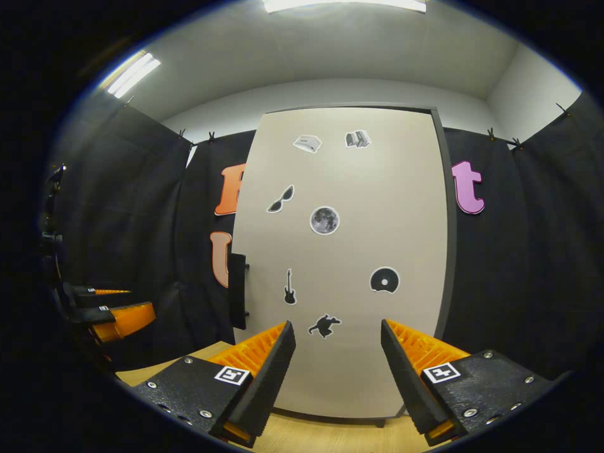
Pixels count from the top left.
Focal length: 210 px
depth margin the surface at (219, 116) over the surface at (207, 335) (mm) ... 534
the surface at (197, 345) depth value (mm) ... 861
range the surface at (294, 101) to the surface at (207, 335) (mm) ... 1866
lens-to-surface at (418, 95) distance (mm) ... 980
